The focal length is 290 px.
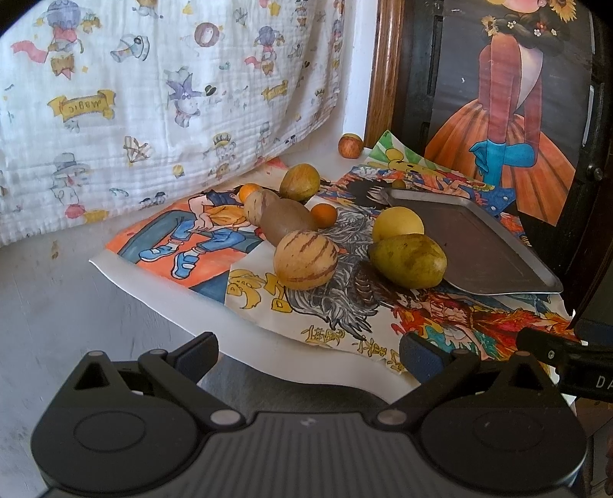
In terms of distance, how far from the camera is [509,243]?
14.33 inches

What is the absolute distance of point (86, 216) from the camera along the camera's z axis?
0.22 m

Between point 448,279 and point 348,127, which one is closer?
point 448,279

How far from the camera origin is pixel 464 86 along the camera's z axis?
2.356ft

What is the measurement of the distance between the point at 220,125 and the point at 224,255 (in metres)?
0.19

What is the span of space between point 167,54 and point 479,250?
46.0 cm

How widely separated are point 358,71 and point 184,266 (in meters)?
0.75

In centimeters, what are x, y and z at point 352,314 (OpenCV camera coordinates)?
(3.4, 3.7, 21.3)

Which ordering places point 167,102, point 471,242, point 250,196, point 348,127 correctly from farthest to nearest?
point 348,127 → point 471,242 → point 250,196 → point 167,102

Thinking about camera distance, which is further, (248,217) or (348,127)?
(348,127)

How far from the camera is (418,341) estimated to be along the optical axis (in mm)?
120

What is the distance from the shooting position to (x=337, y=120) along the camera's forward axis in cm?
73.3

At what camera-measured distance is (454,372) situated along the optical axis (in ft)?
0.27

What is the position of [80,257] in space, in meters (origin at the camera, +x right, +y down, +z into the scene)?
(-0.245, -0.009, 0.234)

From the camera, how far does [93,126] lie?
0.611ft

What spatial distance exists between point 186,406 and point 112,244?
0.914 feet

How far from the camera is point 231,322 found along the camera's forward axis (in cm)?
20.5

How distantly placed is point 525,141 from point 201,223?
1.03 m

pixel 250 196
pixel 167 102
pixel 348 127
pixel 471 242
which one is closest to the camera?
pixel 167 102

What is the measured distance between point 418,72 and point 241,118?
779mm

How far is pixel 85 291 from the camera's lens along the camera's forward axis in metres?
0.22

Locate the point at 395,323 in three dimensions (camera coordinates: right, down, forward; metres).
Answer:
(0.068, 0.045, 0.212)
